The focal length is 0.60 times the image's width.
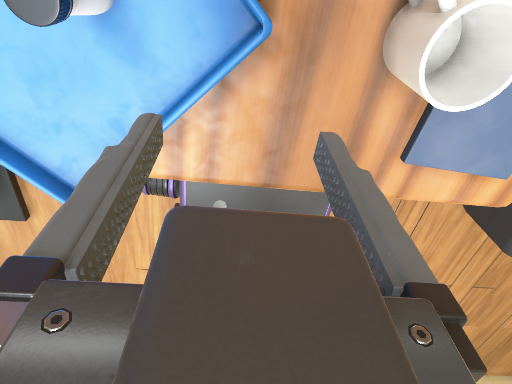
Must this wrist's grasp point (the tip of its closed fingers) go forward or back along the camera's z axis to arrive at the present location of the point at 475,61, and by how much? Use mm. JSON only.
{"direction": "forward", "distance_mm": 110}

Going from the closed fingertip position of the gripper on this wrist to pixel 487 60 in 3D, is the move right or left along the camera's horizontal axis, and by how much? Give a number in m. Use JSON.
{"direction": "right", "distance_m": 0.203}

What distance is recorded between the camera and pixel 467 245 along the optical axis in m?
1.55

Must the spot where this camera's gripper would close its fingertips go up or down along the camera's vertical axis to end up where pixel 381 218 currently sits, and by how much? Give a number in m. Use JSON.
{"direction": "down", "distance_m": 0.038}

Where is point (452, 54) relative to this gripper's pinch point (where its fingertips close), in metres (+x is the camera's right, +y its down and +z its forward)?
(0.199, -0.105, 0.139)

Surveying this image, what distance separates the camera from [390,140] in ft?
1.20

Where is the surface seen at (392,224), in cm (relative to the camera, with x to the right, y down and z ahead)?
(4.6, 1.1, 10.6)

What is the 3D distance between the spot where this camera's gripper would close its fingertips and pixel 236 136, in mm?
192

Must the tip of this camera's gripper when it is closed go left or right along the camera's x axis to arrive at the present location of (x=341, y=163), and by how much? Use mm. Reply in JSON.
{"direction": "right", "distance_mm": 45}

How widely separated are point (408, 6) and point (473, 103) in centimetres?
10.3

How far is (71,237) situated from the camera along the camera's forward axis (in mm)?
83

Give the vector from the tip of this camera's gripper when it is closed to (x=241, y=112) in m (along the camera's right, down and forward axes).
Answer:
(-0.008, -0.057, 0.172)

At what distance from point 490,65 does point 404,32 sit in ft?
0.25

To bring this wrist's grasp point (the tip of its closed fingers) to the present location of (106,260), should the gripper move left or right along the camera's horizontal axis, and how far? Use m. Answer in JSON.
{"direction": "left", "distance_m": 0.037}

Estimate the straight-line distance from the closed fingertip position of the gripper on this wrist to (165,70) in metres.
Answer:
0.18

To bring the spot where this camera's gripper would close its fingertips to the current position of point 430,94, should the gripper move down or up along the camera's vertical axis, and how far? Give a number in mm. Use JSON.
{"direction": "up", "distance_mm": 56}

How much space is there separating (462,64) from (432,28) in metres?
0.09

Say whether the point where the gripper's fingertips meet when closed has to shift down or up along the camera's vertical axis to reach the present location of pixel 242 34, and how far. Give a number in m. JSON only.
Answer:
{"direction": "up", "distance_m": 0.115}

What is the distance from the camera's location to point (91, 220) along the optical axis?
0.09 m

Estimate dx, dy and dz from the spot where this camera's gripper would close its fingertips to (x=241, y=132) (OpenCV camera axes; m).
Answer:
(-0.009, -0.038, 0.186)
